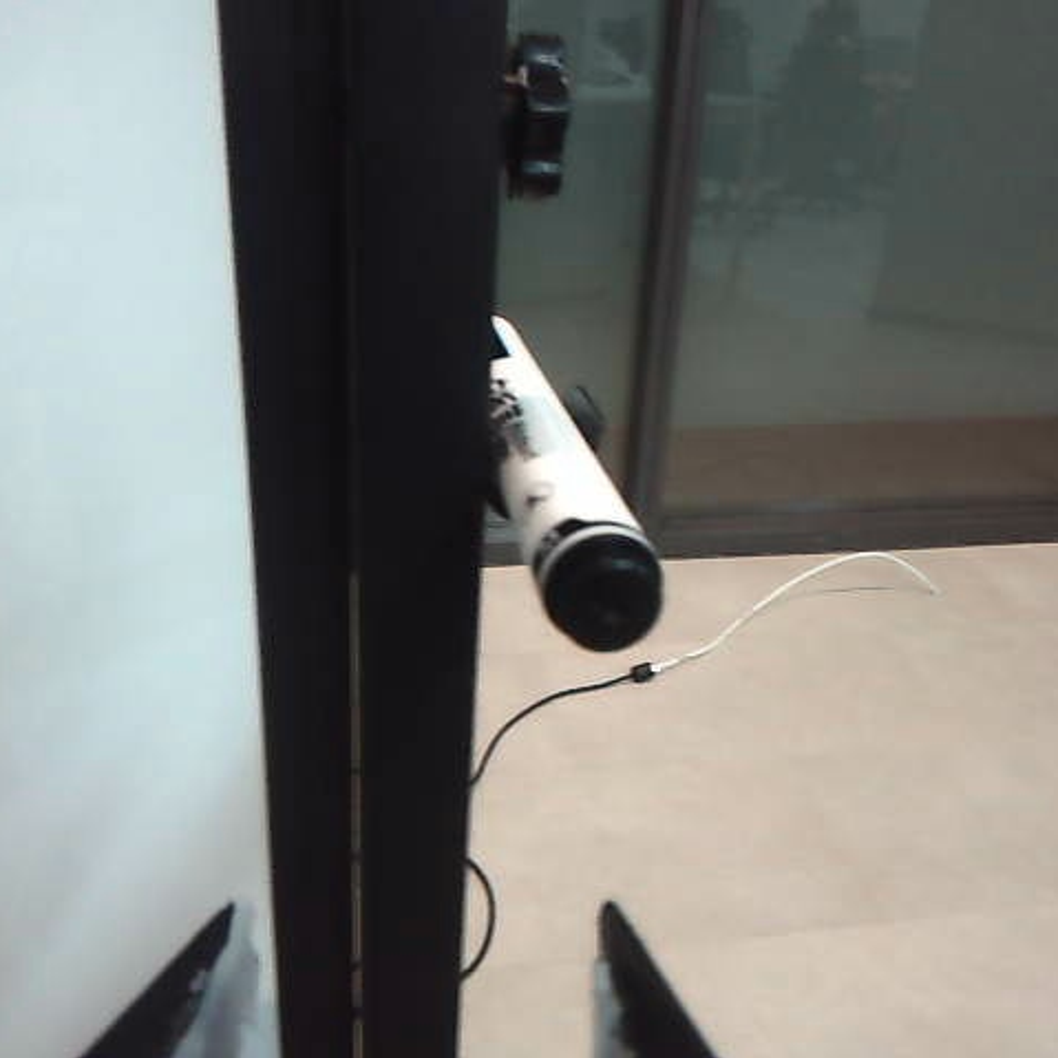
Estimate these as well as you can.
- What gripper opening do I need for the black cap located at (601, 586) in inches?
- roughly 0.6 in
- Estimate how far from the lens the black cap located at (601, 586) is. [inches]
- roughly 4.7 in
